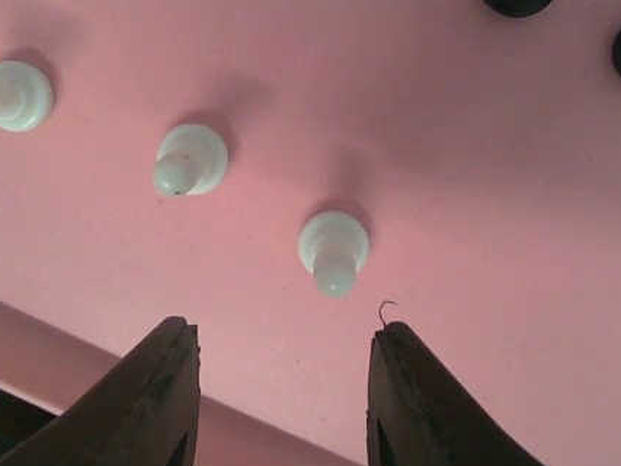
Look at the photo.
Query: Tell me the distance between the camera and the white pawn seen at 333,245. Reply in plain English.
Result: Depth: 0.121 m.
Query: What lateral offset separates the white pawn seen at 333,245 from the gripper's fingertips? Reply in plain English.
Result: I'd say 0.009 m to the right.
